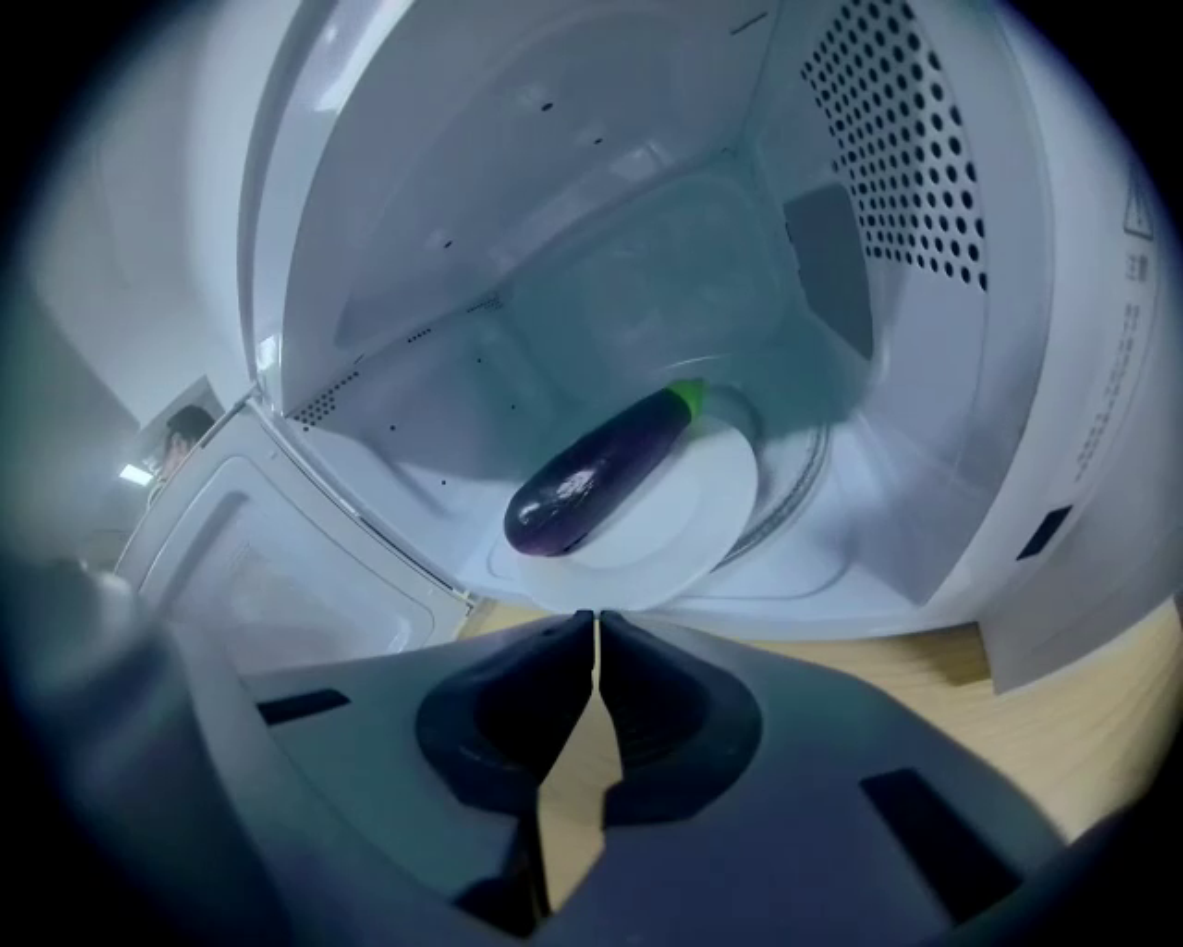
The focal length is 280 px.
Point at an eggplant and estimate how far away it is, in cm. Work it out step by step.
Position in the image: (596, 476)
Opposite edges: (581, 438), (633, 490)
Apparent size = √((633 - 581)² + (490 - 438)²) = 74 px
Actual size ≈ 4.3 cm
Depth = focal length · actual size / apparent size = 280 · 4.3 / 74 = 16.3 cm
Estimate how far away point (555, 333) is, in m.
0.299
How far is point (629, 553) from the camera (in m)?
0.157
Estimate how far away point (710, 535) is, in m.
0.135
